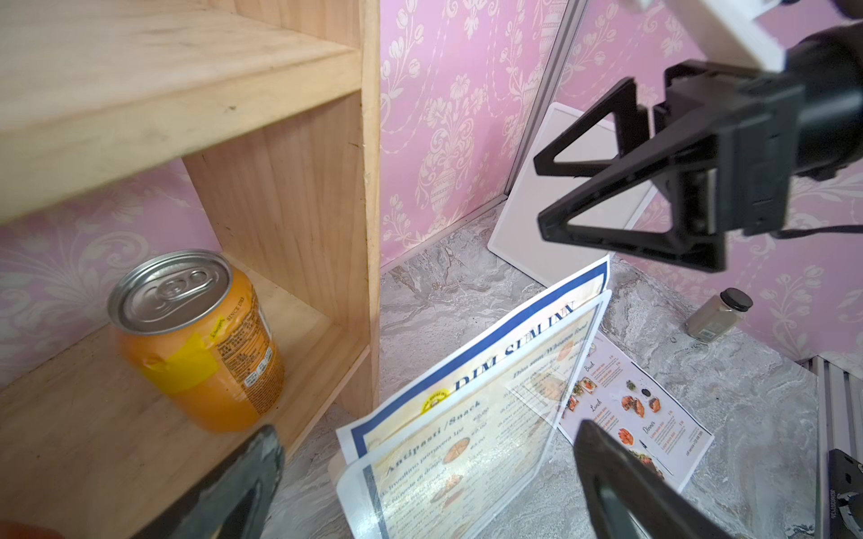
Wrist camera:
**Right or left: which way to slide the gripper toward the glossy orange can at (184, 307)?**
left

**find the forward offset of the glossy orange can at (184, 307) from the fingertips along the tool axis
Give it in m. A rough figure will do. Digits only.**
0.06

